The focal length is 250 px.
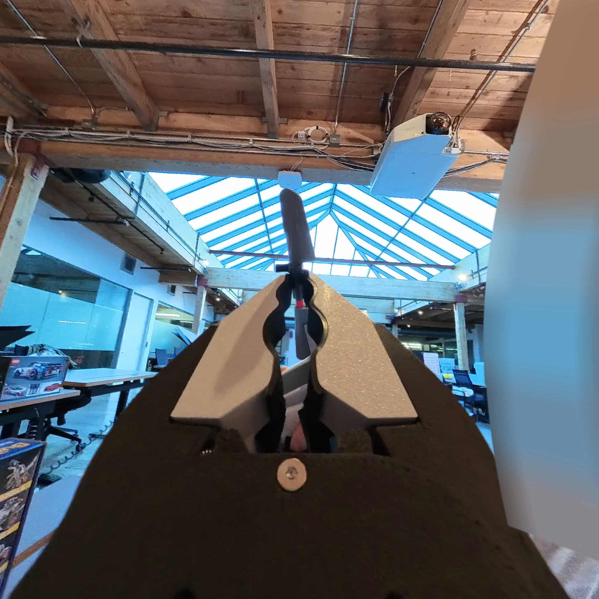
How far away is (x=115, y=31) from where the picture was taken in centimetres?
198.6

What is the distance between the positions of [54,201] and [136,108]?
3.08 metres

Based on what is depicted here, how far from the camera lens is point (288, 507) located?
0.05m

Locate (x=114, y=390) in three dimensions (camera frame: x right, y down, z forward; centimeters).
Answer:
(-179.0, 88.5, 243.8)

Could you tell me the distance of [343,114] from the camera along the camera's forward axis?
2.54m

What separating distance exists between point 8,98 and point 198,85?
5.810ft

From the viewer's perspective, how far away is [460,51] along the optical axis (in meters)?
1.97

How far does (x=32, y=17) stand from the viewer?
1939 mm

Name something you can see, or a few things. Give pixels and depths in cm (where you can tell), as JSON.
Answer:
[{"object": "projector", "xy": [415, 158], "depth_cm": 193.4}, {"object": "small toy-brick assembly", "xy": [295, 226], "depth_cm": 13.4}, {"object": "office chair", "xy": [60, 420]}]

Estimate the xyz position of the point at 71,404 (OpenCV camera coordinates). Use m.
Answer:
(-1.970, 0.904, 2.170)

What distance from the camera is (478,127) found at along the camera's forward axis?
2.59 m

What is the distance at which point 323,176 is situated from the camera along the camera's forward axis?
8.613 feet

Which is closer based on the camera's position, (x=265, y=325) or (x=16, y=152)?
(x=265, y=325)

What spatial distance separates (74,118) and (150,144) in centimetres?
89.6

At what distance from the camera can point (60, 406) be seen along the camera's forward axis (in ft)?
6.75

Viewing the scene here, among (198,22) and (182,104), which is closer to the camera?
(198,22)

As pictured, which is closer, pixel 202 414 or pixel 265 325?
pixel 202 414

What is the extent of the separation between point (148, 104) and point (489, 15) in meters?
2.88
